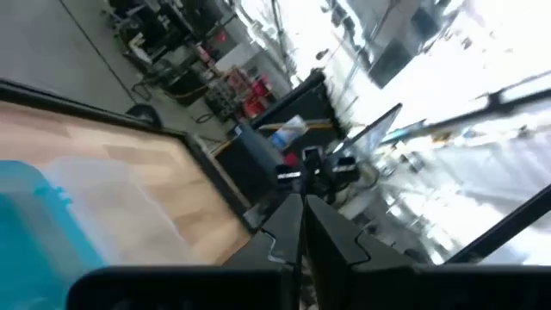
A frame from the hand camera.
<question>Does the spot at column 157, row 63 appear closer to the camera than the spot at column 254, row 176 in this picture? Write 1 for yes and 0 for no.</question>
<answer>0</answer>
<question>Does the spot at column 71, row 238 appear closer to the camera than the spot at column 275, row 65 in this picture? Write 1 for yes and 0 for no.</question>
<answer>1</answer>
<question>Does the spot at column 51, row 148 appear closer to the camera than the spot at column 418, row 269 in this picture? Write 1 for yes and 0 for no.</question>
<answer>0</answer>
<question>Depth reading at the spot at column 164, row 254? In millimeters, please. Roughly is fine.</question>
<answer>about 366 millimeters</answer>
